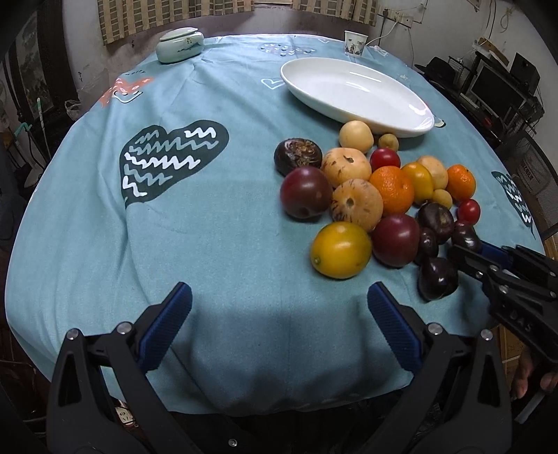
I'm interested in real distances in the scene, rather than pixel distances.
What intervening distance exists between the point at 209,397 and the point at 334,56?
685mm

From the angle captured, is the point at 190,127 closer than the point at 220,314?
No

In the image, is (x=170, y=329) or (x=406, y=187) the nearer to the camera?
(x=170, y=329)

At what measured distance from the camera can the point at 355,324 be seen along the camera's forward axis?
12.3cm

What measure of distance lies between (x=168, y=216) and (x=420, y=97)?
53.4 centimetres

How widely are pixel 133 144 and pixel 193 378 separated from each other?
25.7 centimetres

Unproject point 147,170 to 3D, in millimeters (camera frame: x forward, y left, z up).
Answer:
(189, 136, 53)

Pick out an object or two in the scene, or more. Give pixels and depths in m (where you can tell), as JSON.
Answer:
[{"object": "yellow fruit", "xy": [341, 250], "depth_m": 0.126}, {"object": "pale green lidded bowl", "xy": [180, 44]}, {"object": "paper cup", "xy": [355, 43]}]

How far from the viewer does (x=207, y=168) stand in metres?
0.19

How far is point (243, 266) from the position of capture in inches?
5.66

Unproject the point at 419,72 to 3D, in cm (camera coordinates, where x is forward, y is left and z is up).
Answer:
(97.6, -98.5, 104.3)

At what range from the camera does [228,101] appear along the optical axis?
267 millimetres

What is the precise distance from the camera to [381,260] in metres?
0.14

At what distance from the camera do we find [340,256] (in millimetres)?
125

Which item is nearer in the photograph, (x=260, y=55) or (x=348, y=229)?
(x=348, y=229)

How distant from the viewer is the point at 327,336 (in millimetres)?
119

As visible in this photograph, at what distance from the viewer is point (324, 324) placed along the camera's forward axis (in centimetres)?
12.3

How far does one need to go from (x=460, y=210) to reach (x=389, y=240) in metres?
0.14
